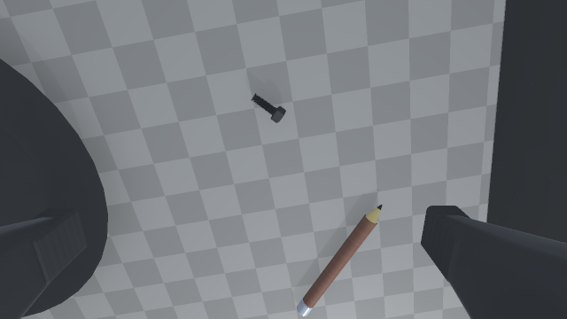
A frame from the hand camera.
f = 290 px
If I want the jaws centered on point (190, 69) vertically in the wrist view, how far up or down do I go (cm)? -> up 4.1cm
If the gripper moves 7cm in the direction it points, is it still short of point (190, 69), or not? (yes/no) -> yes
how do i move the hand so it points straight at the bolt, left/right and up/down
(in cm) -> right 0.0cm, then up 1.7cm
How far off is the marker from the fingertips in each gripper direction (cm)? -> right 5.3cm, then down 10.3cm, then forward 11.2cm
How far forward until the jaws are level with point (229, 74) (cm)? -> 11.7cm
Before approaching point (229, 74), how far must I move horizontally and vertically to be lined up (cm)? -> left 2.5cm, then up 3.8cm
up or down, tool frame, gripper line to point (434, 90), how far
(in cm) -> up 2.7cm
